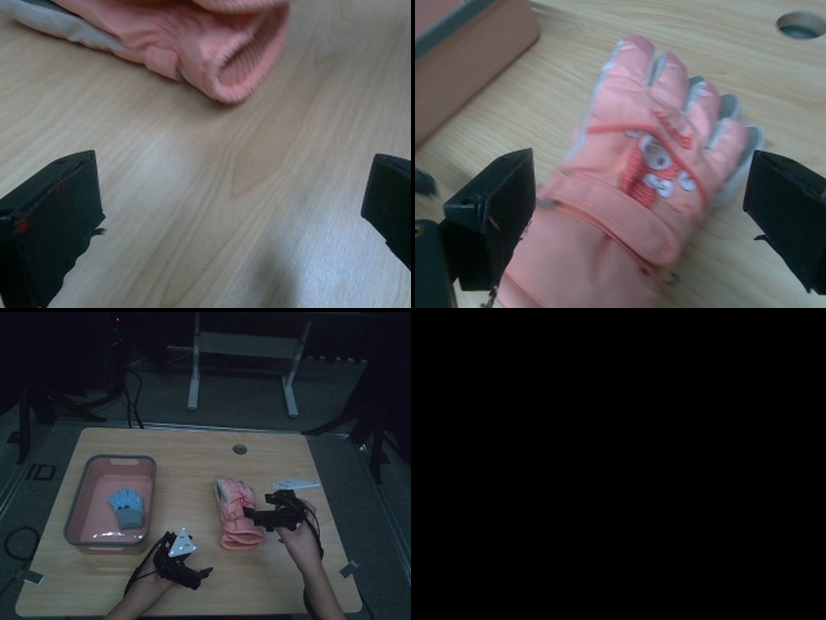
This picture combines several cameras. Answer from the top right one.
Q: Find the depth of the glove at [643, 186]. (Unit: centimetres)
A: 15.1 centimetres
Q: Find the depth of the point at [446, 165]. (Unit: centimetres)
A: 27.2 centimetres
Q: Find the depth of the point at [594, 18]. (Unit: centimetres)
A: 37.0 centimetres
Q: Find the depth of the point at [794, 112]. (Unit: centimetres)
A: 25.1 centimetres
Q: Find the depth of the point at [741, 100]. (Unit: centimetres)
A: 26.6 centimetres
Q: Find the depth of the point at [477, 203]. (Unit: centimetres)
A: 6.0 centimetres
